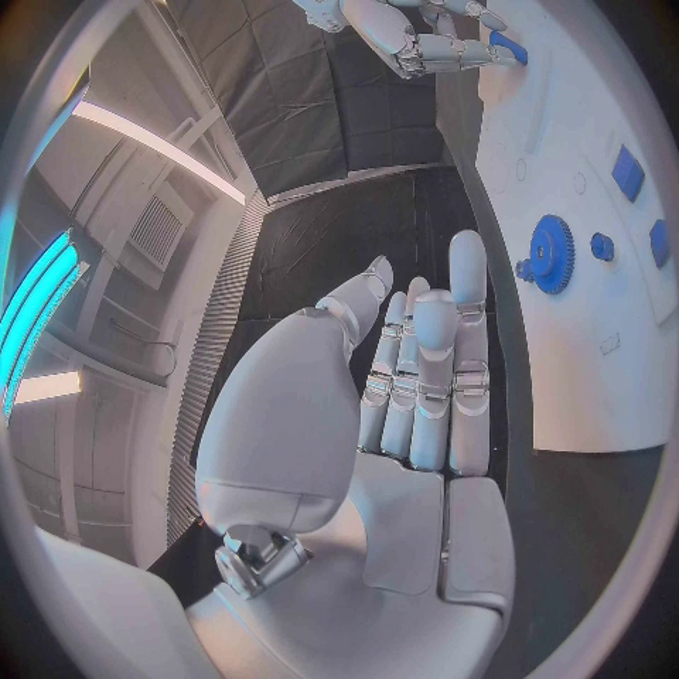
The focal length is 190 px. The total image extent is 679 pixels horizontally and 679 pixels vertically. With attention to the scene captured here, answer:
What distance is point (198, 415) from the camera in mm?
968

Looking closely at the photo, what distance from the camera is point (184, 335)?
1276 millimetres

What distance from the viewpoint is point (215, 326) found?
3.818ft

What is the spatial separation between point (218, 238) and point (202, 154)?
123.8 cm

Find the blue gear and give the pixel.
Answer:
[549, 253]

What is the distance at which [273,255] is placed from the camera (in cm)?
114.6

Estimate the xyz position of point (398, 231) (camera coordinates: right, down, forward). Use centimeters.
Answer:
(26.1, -41.6, 84.2)

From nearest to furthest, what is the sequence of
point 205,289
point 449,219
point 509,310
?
point 509,310 < point 449,219 < point 205,289

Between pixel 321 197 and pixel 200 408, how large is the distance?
1.34 meters

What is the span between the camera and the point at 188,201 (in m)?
1.67

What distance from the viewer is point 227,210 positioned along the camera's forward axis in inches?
69.47

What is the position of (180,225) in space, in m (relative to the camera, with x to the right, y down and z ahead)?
(-1.744, -0.985, 1.487)

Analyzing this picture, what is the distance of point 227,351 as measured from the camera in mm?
1038

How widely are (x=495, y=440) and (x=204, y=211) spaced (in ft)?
10.55

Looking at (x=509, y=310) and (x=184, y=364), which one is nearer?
(x=509, y=310)

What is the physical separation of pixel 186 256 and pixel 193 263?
299 millimetres

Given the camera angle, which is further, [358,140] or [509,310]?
[358,140]

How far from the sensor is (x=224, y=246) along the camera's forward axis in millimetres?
1505
